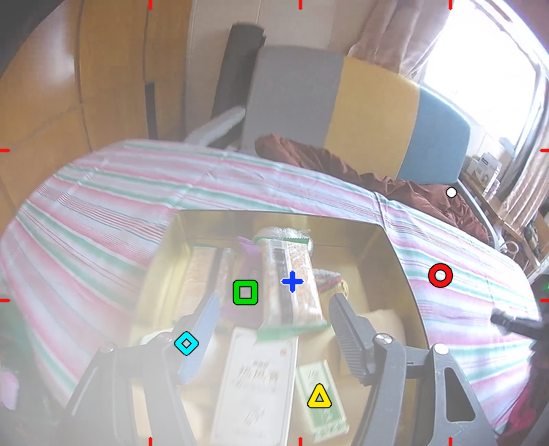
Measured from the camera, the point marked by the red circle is twenty-nine centimetres away.
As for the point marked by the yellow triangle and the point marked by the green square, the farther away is the point marked by the green square.
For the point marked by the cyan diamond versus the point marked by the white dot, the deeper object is the point marked by the white dot.
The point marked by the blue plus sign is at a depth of eighteen centimetres.
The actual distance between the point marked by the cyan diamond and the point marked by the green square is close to twelve centimetres.
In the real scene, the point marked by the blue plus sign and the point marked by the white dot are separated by seventy-three centimetres, point to point.
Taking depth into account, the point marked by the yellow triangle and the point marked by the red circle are thirty-one centimetres apart.
